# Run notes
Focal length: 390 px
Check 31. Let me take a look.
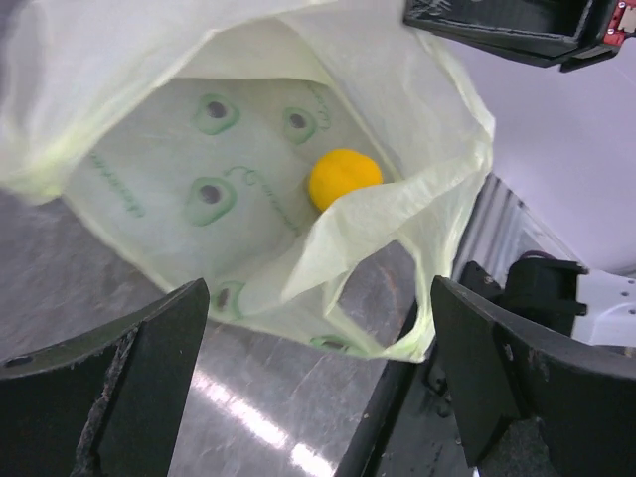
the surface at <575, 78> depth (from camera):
52.3 cm.
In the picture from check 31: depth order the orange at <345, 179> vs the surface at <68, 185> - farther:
The orange at <345, 179>.
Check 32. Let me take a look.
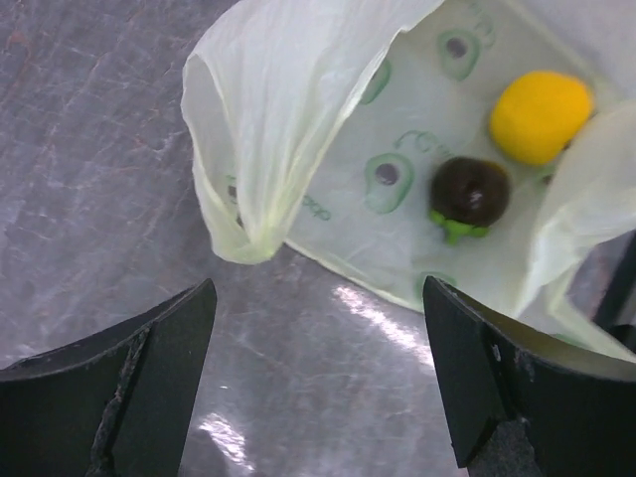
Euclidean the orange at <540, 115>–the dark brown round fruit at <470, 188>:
9.7 cm.
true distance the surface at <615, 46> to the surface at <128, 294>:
56.1 cm.
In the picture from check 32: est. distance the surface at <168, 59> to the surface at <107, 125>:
8.3 cm.
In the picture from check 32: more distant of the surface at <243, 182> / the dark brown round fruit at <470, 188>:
The dark brown round fruit at <470, 188>.
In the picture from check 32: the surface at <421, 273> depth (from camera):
34.4 cm.
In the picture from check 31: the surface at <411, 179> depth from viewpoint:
25.1 cm.
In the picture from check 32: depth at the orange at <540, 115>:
33.2 cm.
